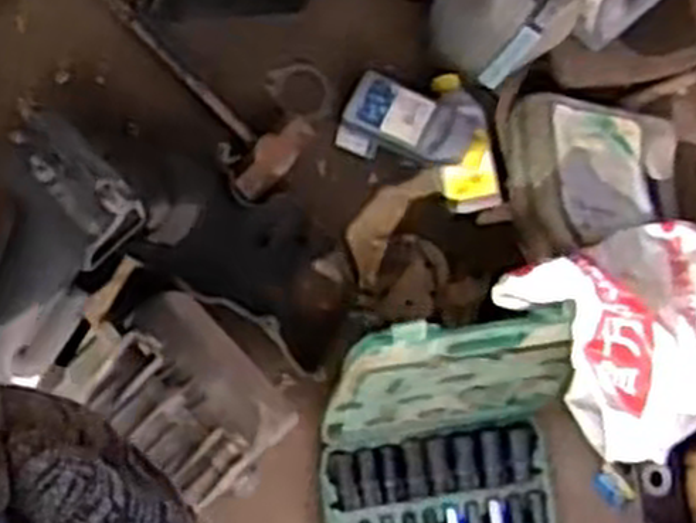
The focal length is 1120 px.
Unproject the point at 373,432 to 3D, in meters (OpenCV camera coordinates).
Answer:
(0.032, 0.226, 1.486)

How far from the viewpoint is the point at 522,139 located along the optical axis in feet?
5.142

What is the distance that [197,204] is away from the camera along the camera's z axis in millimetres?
1434

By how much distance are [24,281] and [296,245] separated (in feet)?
1.246

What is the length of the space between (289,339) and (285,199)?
0.182 meters

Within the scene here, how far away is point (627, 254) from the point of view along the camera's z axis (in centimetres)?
143.9

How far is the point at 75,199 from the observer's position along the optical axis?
1.229 metres

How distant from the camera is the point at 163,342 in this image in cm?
130.1

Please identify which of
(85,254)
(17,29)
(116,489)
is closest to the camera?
(116,489)

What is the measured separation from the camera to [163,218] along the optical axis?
4.642 feet

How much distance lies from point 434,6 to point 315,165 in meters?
0.269

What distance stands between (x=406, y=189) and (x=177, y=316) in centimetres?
42.6

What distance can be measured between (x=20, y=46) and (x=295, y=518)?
705 millimetres

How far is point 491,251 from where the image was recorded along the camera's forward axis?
5.177 feet

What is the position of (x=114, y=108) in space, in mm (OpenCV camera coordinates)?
(-299, -195, 1432)

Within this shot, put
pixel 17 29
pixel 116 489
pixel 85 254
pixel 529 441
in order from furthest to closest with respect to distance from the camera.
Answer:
1. pixel 529 441
2. pixel 17 29
3. pixel 85 254
4. pixel 116 489

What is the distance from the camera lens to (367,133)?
1.504 meters

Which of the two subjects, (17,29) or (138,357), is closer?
(138,357)

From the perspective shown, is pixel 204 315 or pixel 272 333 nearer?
pixel 204 315

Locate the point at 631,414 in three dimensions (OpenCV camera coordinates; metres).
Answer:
(0.341, 0.189, 1.422)

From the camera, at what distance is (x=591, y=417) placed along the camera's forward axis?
4.788ft

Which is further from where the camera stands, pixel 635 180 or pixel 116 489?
pixel 635 180

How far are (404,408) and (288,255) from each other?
25.0cm
